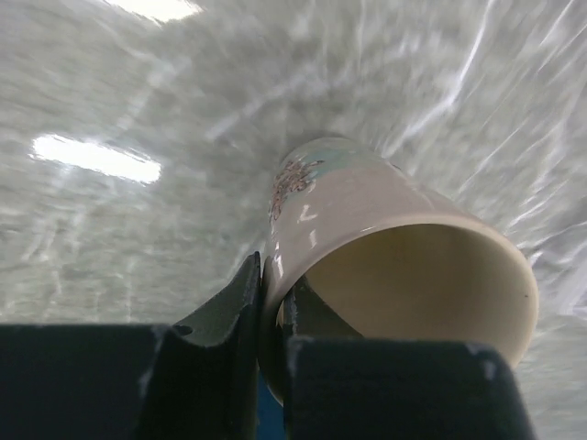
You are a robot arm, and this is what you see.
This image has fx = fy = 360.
Need depth of the surface at (204, 145) from the camera. Report lengths in inches. The surface at (204, 145) lies at roughly 9.2 in from the camera.
Need depth of the surface at (207, 215) from the camera. Report lengths in inches. The surface at (207, 215) lies at roughly 10.1 in from the camera.
Need depth of the surface at (204, 20) from the camera. Report lengths in inches. The surface at (204, 20) lies at roughly 8.0 in from the camera.
Need depth of the surface at (510, 190) from the camera. Report lengths in inches. The surface at (510, 190) lies at roughly 12.3 in from the camera.
Need depth of the surface at (135, 261) from the camera. Report lengths in inches. The surface at (135, 261) lies at roughly 10.2 in from the camera.
Need depth of the surface at (171, 77) from the camera. Report lengths in inches. The surface at (171, 77) lies at roughly 8.4 in from the camera.
